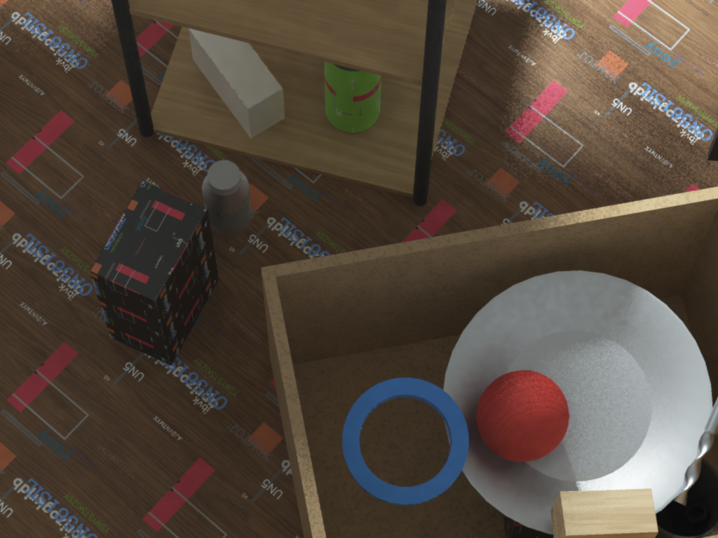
Query: what depth is the block at pixel (239,80) at
Result: 1.83 m
Query: What is the distance between the camera and the box at pixel (156,272)?
Result: 1.65 m
Query: What's the range from the camera to point (413,290)?
Result: 1.68 m
Query: Less than 1 m between the lens and point (8,195)? (yes/no)
Result: no
Query: Which of these two is further from the camera: the plate at pixel (604,384), point (686,86)?
Result: point (686,86)
Query: I'd like to know the distance between the box at pixel (156,272) and point (8,195).
Result: 0.27 m
Query: Depth comparison between point (378,244) and point (529,434): which is farther?
Result: point (378,244)
